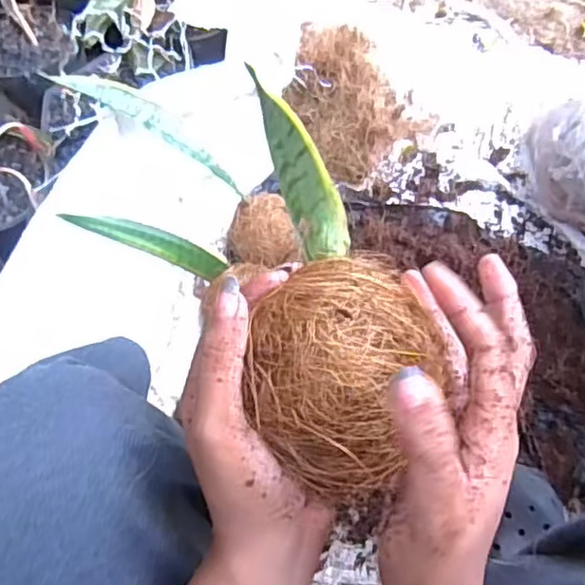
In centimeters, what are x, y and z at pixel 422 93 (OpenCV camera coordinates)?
(20.1, -30.7, 96.4)

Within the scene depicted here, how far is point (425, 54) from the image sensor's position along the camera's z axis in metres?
0.990

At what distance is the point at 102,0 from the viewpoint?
33.45 inches

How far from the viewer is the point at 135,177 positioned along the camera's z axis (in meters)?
0.781

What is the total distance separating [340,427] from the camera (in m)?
0.260

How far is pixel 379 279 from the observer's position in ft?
0.940

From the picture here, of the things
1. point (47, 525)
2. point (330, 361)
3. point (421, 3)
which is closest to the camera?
point (330, 361)

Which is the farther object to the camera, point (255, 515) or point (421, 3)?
point (421, 3)

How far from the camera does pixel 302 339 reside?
260 millimetres

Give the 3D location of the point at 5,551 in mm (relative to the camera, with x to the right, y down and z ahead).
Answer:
(-119, 107, 288)

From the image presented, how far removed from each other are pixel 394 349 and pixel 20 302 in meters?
0.507

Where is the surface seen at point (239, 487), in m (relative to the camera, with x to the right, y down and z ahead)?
(-0.020, 0.079, 0.274)

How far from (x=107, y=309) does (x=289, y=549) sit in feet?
1.620

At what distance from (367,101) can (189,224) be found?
30.8cm

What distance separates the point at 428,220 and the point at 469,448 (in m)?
0.629

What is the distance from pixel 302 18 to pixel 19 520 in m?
0.824

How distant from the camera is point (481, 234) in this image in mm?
853

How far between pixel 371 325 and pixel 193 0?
692 millimetres

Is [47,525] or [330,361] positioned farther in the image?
[47,525]

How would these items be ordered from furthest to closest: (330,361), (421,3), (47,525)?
1. (421,3)
2. (47,525)
3. (330,361)

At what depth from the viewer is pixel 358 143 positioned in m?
0.906

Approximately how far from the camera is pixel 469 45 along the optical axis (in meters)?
1.007
